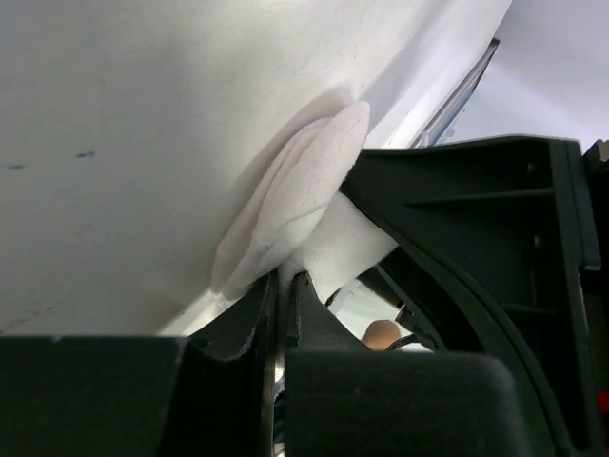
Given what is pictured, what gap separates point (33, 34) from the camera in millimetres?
43

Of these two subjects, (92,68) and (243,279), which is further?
(243,279)

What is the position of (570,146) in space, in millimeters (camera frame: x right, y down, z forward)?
(91, -29, 126)

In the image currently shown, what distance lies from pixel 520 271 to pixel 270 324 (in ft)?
0.286

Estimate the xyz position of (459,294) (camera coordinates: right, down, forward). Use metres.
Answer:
(0.050, 0.021, 0.120)

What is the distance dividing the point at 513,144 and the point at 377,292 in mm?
230

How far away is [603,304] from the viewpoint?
0.363 feet

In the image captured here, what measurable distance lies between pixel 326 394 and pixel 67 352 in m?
0.024

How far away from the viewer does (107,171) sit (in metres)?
0.064

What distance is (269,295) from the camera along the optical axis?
0.110 m

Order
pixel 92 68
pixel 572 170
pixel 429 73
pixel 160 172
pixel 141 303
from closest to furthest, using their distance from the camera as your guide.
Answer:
pixel 92 68, pixel 160 172, pixel 141 303, pixel 572 170, pixel 429 73

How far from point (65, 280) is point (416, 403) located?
68 mm

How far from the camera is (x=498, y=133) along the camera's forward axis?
517 mm

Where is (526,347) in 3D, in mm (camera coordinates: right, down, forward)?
(61, 32, 100)

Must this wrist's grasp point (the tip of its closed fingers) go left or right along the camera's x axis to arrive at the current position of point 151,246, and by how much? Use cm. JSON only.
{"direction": "left", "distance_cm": 3.0}

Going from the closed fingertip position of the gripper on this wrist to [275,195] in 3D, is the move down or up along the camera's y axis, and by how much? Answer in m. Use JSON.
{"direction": "up", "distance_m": 0.029}

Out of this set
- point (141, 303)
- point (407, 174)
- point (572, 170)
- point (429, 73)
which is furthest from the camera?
point (429, 73)

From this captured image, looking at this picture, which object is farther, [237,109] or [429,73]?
[429,73]

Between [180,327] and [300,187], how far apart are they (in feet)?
0.220

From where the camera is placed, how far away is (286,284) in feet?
0.410

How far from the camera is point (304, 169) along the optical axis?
11.4 centimetres

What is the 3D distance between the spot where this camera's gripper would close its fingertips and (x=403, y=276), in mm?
50

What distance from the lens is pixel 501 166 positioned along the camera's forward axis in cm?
14.0

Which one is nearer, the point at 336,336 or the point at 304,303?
the point at 336,336

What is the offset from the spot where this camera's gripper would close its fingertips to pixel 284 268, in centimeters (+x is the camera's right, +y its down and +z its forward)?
(-0.1, -0.4, -1.5)

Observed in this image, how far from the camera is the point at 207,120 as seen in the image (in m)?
0.079

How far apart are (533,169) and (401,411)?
0.440ft
